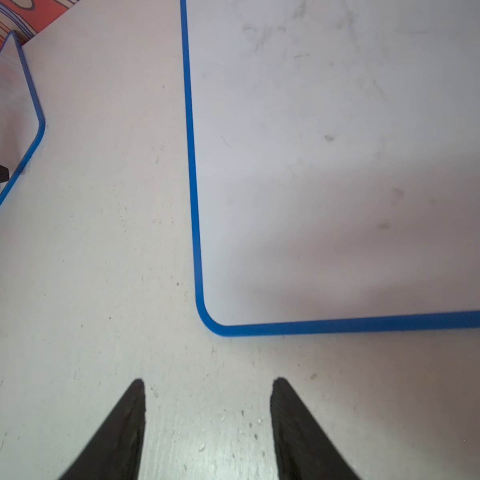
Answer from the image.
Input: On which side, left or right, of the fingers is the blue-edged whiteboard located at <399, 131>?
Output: Right
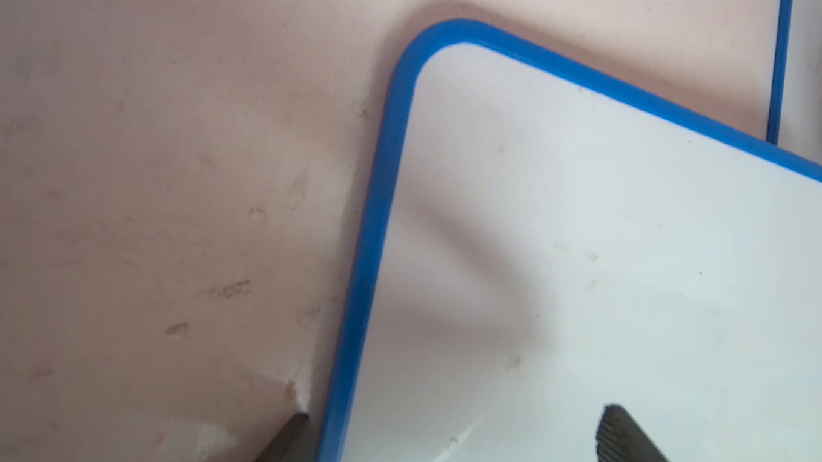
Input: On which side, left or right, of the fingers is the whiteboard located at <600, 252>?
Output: Right
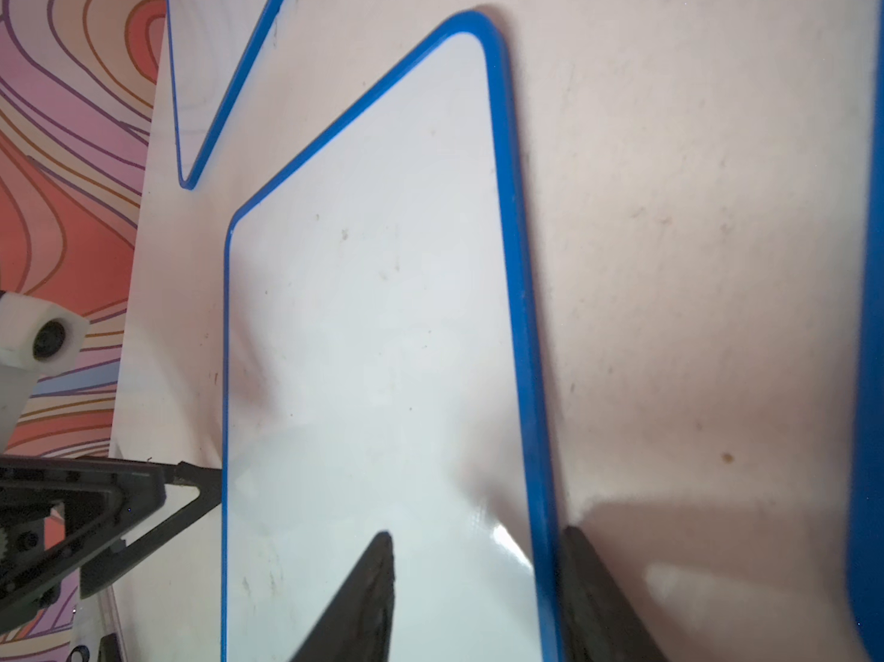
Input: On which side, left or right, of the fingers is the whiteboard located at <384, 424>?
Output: Left
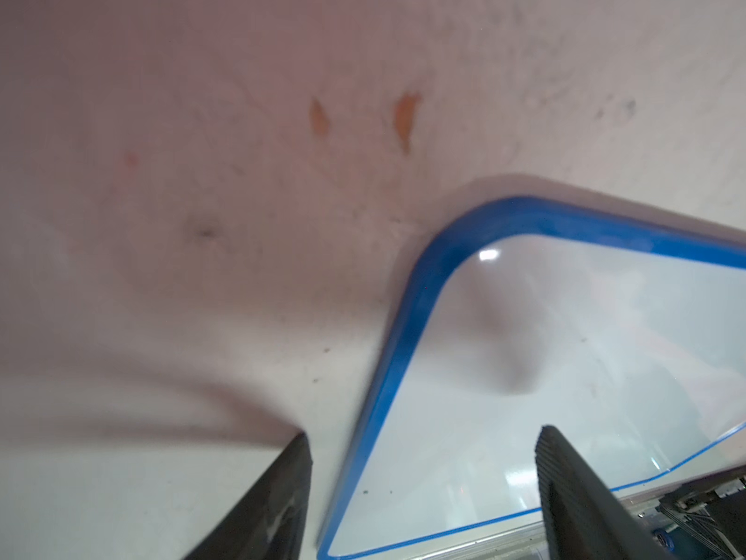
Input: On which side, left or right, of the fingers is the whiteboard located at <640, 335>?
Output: Right
